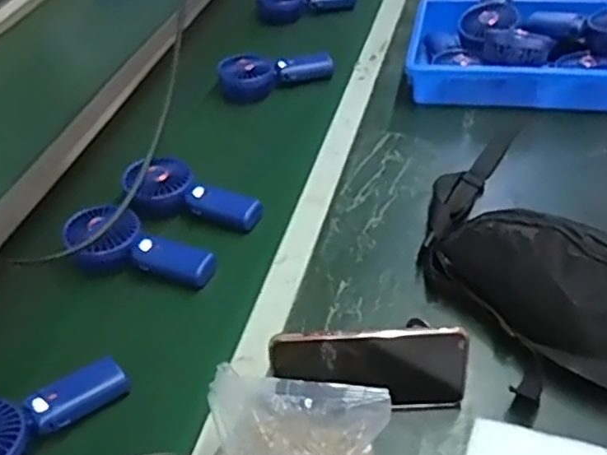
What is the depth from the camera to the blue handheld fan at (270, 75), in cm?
103.3
